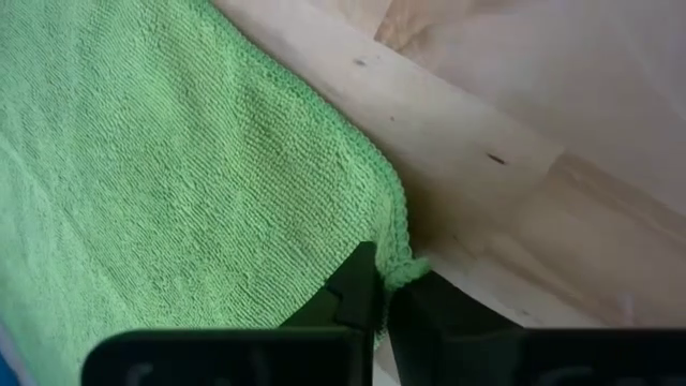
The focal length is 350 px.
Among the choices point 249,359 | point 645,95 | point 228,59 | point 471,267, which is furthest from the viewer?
point 228,59

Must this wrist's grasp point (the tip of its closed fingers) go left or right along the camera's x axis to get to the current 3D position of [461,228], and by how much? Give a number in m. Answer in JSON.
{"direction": "right", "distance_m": 0.023}

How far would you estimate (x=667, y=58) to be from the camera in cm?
7.5

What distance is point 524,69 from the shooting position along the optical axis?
0.088 metres

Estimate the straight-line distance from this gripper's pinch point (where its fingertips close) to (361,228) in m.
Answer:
0.010

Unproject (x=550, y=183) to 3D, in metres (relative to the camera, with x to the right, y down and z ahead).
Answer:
(0.052, -0.003, 0.088)

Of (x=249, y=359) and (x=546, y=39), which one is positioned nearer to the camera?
(x=249, y=359)

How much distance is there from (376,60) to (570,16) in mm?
50

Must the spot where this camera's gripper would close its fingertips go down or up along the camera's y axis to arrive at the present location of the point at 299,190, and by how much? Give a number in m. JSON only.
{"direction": "up", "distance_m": 0.021}

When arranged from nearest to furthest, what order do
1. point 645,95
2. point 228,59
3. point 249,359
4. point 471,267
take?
point 249,359 → point 645,95 → point 471,267 → point 228,59

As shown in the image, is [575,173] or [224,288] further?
[224,288]

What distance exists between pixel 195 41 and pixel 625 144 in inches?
5.53

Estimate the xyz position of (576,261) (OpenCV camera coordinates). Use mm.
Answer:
(59, 16, 88)

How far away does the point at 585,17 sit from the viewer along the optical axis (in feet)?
0.264

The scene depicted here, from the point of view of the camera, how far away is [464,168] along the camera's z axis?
97 millimetres

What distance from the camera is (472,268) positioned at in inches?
3.94

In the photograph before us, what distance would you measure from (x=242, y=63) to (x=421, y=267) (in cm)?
9.3

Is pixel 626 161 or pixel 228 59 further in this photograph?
pixel 228 59

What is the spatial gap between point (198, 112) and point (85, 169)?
92 mm

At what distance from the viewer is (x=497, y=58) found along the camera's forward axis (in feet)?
0.295

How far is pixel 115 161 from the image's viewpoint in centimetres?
16.6

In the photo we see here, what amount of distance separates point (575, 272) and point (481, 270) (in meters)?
0.023

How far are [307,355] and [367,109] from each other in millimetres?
86

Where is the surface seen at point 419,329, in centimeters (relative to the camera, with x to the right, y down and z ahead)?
(1.4, 2.5, 6.6)

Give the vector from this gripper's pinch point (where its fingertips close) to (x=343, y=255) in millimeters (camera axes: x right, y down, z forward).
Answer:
(-11, 1, 6)

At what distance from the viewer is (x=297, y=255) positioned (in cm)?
12.5

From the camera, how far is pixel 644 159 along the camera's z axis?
7.9 cm
